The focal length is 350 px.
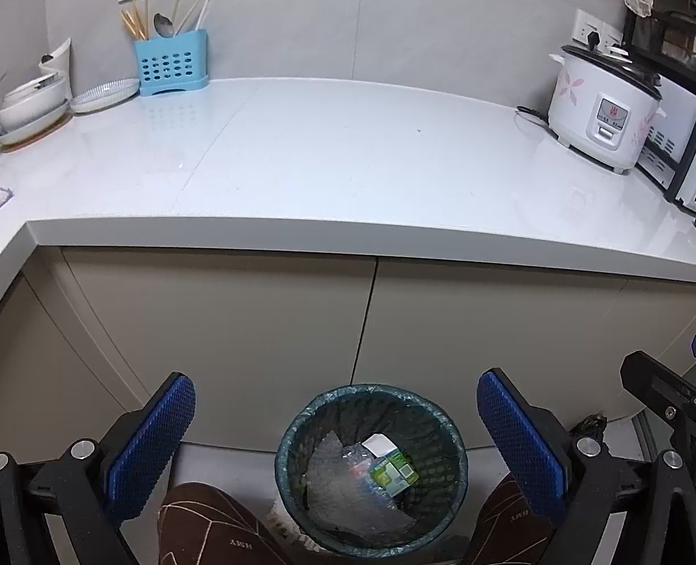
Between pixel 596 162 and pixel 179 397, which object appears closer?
pixel 179 397

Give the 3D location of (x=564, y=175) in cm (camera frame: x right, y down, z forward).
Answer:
(34.9, -17.0, 46.8)

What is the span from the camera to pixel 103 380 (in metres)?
0.492

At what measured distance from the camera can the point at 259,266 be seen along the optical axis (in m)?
0.365

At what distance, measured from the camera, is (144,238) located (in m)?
0.307

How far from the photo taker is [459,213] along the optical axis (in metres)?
0.337

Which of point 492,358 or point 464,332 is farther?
point 492,358

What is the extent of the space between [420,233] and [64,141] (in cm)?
60.9

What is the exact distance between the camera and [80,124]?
49.0 centimetres

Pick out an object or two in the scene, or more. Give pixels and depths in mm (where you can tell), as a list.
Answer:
- white countertop (338,163): 385 mm
- round dark mesh trash bin (298,449)
- green carton (393,473): 567 mm
- blue utensil holder (172,63): 556 mm
- rice cooker (604,111): 465 mm

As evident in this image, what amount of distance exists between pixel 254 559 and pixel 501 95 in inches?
39.08

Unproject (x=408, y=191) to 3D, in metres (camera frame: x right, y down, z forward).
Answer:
(0.063, -0.094, 0.354)

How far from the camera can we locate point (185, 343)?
18.26 inches

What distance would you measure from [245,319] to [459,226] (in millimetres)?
276

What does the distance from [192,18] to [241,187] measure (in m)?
0.561

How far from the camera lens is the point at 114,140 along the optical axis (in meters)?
0.419

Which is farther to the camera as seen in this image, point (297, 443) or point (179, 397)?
point (297, 443)

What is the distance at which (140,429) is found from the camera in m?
0.073
